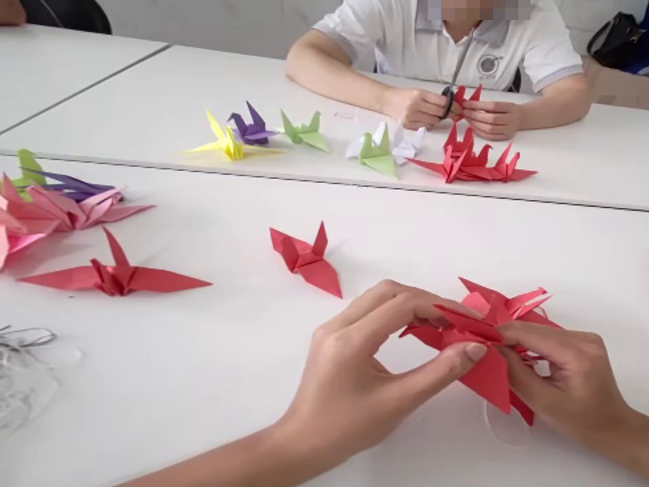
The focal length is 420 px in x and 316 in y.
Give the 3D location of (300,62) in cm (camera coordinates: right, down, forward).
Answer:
(-3.0, -43.0, 83.1)

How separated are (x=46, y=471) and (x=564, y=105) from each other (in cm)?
96.6

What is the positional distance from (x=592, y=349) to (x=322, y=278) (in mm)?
230

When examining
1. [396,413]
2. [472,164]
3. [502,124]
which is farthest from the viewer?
[502,124]

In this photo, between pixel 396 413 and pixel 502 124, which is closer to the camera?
pixel 396 413

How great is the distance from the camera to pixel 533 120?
72.9 cm

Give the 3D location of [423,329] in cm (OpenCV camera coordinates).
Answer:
(5.6, 6.5, 22.9)

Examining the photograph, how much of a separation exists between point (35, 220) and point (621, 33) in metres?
1.981

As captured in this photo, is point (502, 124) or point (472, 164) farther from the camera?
point (502, 124)

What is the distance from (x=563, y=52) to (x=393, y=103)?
0.416 metres

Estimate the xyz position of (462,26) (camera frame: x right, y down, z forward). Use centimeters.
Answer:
(33.2, -68.4, 100.4)

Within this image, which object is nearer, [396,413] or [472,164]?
[396,413]

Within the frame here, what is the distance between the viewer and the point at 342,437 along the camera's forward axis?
0.205 m

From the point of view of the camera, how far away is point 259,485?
8.05 inches

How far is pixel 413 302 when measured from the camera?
0.217 meters

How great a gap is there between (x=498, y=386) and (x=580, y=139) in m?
0.765

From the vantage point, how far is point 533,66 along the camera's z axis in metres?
0.833

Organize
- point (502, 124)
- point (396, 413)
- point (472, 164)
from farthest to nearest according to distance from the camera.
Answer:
point (502, 124), point (472, 164), point (396, 413)

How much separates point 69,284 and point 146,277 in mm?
49

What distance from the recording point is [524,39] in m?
0.832

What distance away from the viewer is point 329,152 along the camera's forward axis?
0.601m

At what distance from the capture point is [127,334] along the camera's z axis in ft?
1.117

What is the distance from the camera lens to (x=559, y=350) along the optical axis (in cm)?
21.3
